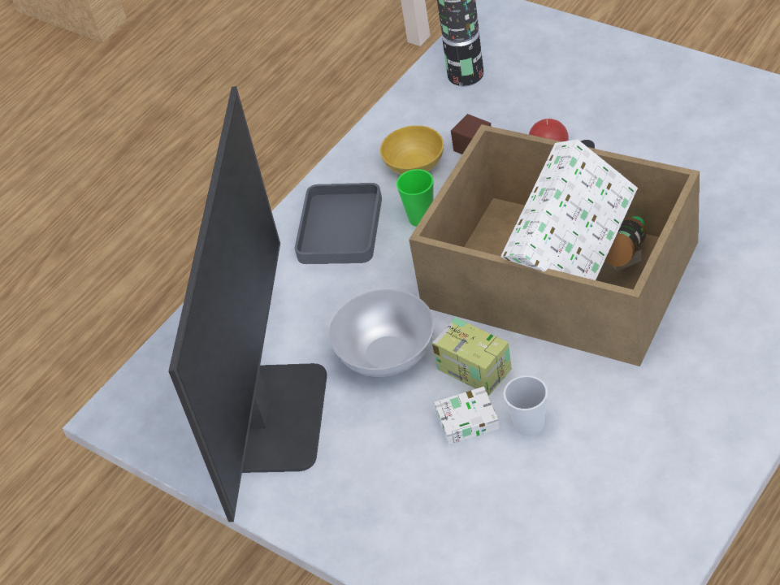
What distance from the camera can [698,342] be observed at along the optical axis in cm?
240.3

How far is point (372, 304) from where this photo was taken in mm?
2505

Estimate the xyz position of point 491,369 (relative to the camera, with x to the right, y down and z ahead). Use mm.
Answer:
(165, 125, 2359)

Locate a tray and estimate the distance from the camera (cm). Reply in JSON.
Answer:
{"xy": [339, 223], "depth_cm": 270.9}

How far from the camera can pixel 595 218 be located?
2381 mm

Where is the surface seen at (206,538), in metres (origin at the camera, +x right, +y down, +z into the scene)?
(-0.381, 0.511, 3.023)

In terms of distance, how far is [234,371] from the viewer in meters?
2.177

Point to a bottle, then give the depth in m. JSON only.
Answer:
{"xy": [626, 241], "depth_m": 2.409}

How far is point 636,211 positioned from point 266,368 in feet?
2.300

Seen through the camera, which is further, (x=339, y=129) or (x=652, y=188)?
(x=339, y=129)

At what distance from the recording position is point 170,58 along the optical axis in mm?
4154

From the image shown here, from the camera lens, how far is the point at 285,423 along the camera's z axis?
94.40 inches

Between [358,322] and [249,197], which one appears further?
[358,322]

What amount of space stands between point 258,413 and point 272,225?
325 mm

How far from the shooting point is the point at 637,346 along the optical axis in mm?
2351

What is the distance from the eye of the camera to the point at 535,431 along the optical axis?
2.317 m

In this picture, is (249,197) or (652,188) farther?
(652,188)

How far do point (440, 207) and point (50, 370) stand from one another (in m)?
1.320

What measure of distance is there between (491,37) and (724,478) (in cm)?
118.3
